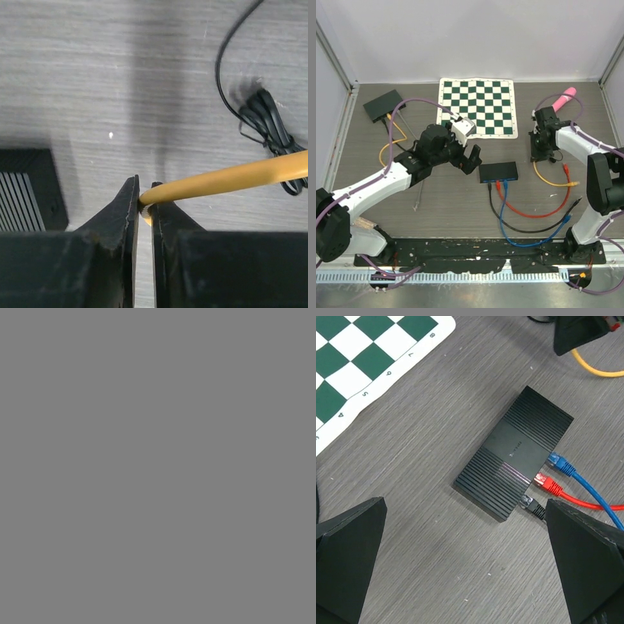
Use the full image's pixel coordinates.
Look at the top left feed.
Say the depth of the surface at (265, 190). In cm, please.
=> 17.5 centimetres or so.
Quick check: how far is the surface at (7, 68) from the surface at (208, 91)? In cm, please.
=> It comes to 11.1 centimetres.
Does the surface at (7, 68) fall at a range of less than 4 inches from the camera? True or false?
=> False
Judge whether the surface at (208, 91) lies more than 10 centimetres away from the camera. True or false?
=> True
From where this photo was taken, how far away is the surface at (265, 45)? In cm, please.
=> Approximately 13.3 centimetres.
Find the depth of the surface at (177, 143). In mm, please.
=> It's 165 millimetres away.
